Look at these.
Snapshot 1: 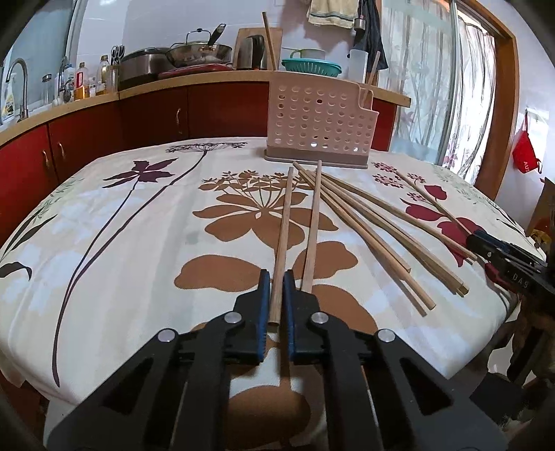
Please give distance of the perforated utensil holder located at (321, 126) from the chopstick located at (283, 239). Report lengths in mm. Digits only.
220
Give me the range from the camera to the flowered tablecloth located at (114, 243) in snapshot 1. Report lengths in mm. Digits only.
144
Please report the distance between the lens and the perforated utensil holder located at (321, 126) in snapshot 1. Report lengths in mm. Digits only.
299
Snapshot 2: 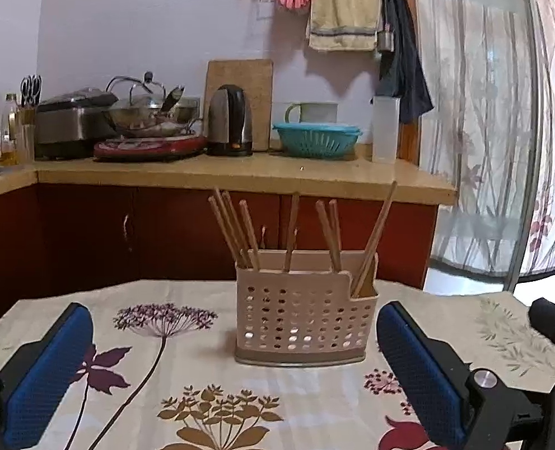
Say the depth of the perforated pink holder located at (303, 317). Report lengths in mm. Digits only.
415
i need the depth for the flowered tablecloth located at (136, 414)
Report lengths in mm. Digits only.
325
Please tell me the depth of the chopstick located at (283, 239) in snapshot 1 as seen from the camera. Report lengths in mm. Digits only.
162
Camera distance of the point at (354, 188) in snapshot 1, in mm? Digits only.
255
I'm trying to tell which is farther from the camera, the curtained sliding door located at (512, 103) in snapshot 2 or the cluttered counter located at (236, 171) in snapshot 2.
curtained sliding door
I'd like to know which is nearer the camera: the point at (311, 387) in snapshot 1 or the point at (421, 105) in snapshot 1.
point at (311, 387) in snapshot 1
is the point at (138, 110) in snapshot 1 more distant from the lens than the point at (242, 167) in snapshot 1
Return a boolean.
True
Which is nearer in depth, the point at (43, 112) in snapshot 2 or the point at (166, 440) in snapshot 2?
point at (166, 440) in snapshot 2
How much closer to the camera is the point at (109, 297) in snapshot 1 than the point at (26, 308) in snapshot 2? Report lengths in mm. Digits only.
382
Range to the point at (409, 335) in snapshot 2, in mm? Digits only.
96
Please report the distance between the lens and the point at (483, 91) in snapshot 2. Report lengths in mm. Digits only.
1293
